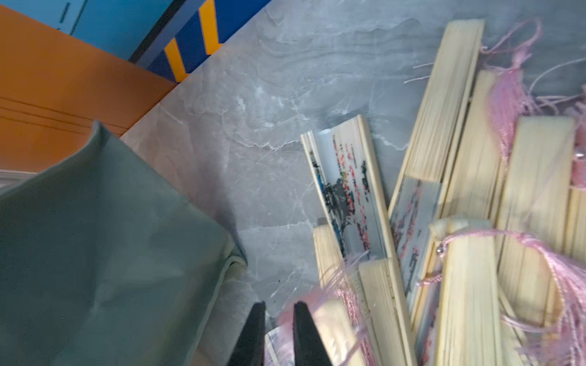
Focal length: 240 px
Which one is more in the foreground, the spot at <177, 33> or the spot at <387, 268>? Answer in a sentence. Comparing the spot at <177, 33> with the spot at <387, 268>, the nearer to the camera is the spot at <387, 268>.
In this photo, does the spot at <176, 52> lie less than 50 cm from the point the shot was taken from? yes
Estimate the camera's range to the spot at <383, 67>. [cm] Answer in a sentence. The depth of the spot at <383, 67> is 19.8 cm.
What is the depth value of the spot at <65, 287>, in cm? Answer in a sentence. From where the picture was taken, the spot at <65, 287> is about 15.9 cm away.
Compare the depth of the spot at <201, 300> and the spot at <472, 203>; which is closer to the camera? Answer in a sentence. In the comparison between the spot at <201, 300> and the spot at <472, 203>, the closer to the camera is the spot at <472, 203>.
